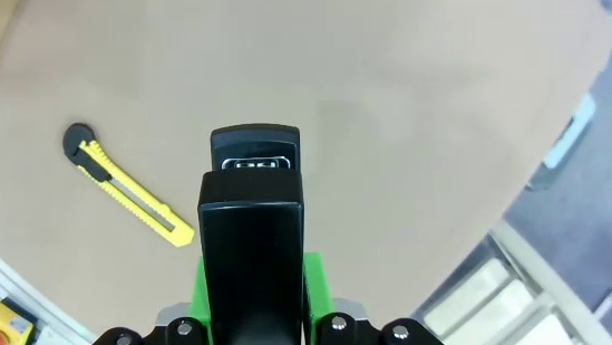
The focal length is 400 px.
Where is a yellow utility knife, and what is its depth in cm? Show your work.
Pixel: (83, 150)
Opposite edges: (66, 131), (183, 245)
Span in the image = √((183 − 66)² + (245 − 131)²) = 163 px
Physical span ≈ 14.6 cm
Distance from the camera = focal length × physical span / span in the image = 400 × 14.6 / 163 = 35.8 cm
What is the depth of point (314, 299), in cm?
11.4
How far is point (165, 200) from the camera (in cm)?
34.9
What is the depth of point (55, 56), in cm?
32.5
